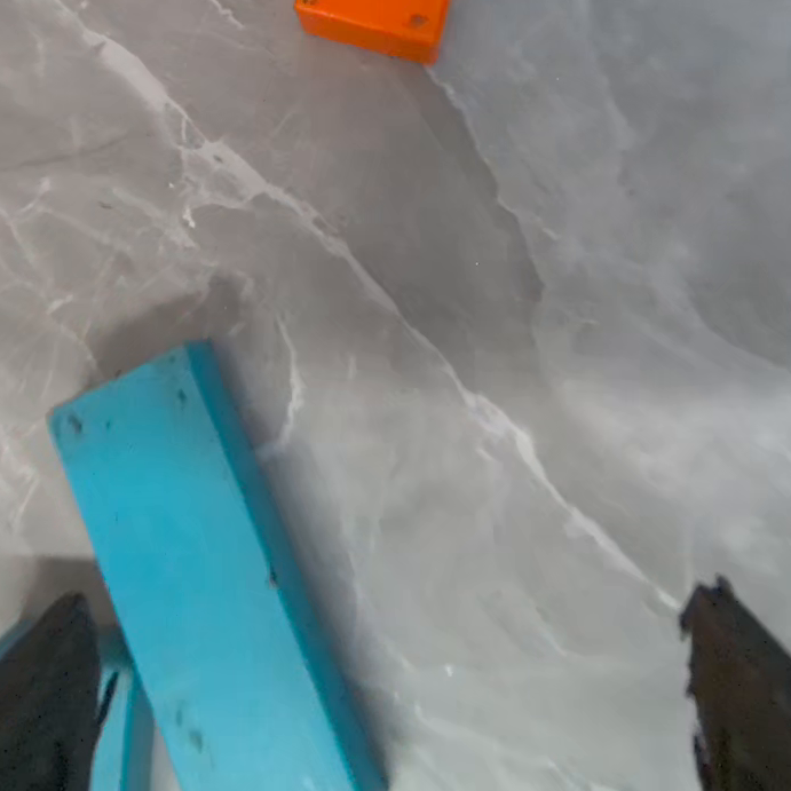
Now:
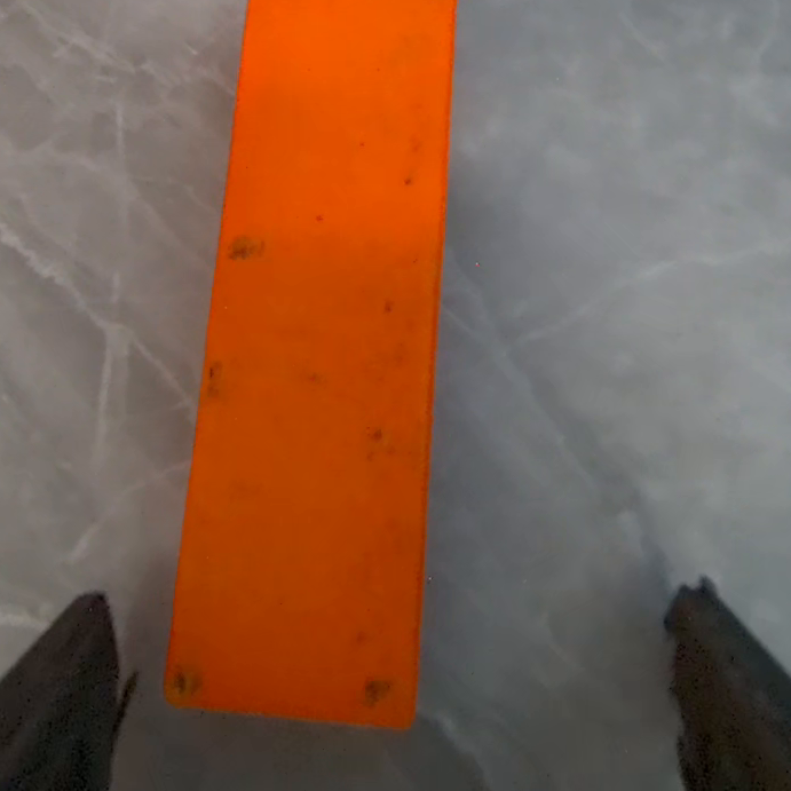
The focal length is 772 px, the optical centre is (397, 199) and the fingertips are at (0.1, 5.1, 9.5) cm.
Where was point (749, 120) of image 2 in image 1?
out of view
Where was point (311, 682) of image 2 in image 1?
[380, 9]
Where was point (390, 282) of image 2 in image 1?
out of view
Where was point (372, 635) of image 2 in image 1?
out of view
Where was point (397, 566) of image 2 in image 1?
out of view
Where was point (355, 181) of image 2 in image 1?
out of view
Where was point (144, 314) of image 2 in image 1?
out of view
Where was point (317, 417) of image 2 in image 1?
out of view
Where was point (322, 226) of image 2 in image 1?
out of view
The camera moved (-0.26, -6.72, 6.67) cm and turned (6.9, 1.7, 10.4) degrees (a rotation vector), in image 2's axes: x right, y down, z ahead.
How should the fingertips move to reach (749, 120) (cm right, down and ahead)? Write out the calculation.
Same point in image 1: out of view, so can't triangulate
Depth ≈ 11.8 cm
Right of the camera = (x - centre x) × depth / focal length = (749 - 397) × 11.8 / 772 = 5.4 cm
Down from the camera = (y - centre y) × depth / focal length = (120 - 199) × 11.8 / 772 = -1.2 cm
Offset = (right, down, depth) - fingertips = (5.4, -1.2, 11.8) - (0.1, 5.1, 9.5) = (5.3, -6.3, 2.3) cm
Between the fingers? no
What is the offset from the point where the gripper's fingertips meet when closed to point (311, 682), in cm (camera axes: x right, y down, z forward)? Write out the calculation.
Same point in image 1: (380, 9)
Lens distortion: small, but non-square pixels can throw off triangulation
Depth ≈ 8.7 cm
Right of the camera ≈ -1.0 cm
Down from the camera ≈ 5.1 cm
Offset = (right, down, depth) - fingertips = (-1.0, 5.1, 8.7) - (0.1, 5.1, 9.5) = (-1.1, 0.0, -0.8) cm
Between the fingers? yes
